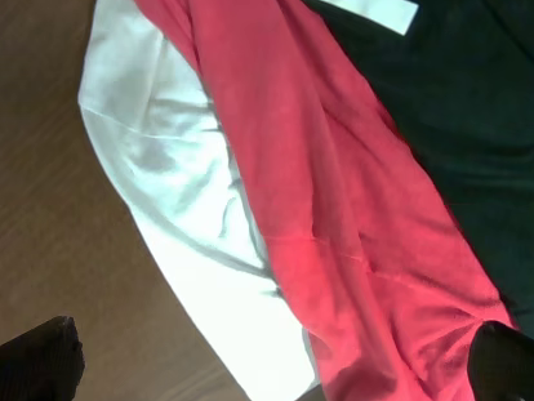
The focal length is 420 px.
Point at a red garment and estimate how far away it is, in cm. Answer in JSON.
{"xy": [388, 290], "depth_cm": 22.6}
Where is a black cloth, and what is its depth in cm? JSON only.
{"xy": [532, 78], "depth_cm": 19.8}
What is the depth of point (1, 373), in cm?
6.8
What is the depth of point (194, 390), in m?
0.265
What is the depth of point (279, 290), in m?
0.243
